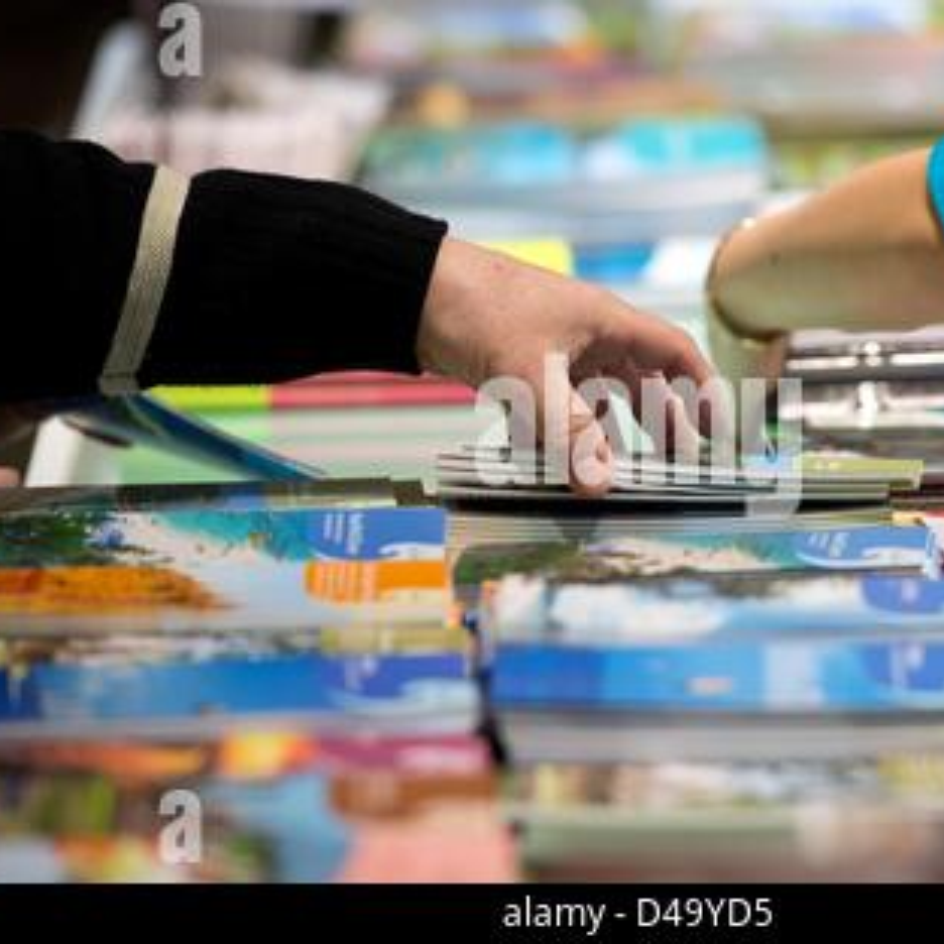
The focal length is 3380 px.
**Please report the distance between the lens and the stack of brochure at pixel (x=673, y=482). I need it in m. Roughly is fine. Answer in JSON.**
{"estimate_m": 1.5}

**what is distance of the brochure with beach photo at pixel (x=745, y=606) to the camera
I need it in m. Roughly is fine. Answer in JSON.**
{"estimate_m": 1.3}

